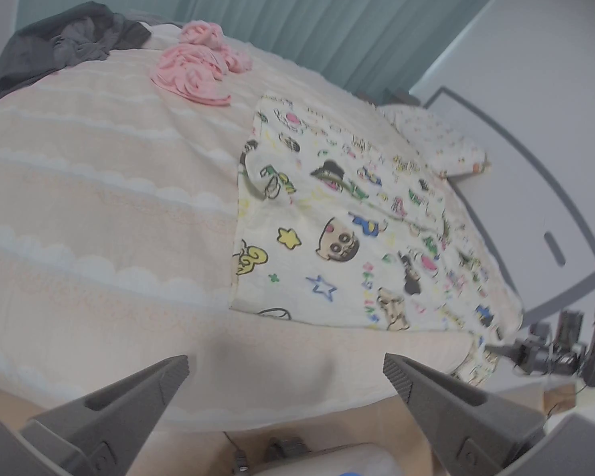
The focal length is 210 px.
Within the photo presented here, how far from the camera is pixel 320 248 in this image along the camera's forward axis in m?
0.191

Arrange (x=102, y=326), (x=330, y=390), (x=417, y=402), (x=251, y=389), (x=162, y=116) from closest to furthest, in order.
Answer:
(x=417, y=402), (x=102, y=326), (x=251, y=389), (x=330, y=390), (x=162, y=116)

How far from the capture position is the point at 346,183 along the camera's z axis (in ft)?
0.882

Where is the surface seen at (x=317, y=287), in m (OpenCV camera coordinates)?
(0.016, 0.039, 0.164)

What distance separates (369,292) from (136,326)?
187 millimetres

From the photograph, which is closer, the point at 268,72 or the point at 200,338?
the point at 200,338

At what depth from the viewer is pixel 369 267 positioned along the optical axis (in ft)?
0.688

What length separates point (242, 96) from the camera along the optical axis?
1.081 ft

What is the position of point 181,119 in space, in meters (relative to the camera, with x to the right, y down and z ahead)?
(-0.138, -0.147, 0.213)

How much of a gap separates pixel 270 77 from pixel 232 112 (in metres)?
0.349

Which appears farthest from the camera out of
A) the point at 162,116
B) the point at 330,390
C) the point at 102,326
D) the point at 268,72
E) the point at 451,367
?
the point at 268,72

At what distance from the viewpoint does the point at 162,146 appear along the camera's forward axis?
17.2cm

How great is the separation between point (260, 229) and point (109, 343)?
0.432 feet

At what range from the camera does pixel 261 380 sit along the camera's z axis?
0.109 metres

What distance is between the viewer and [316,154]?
0.298 m

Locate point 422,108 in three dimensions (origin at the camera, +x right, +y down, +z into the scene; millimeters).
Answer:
(823, -860, 1142)

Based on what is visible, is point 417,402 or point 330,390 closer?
point 417,402

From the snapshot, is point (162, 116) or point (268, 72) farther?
point (268, 72)

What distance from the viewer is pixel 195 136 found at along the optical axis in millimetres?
206

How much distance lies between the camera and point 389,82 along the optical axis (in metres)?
1.411

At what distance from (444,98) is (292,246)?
164.8 cm

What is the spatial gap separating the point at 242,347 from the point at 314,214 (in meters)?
0.130

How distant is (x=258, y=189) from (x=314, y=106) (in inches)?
17.49
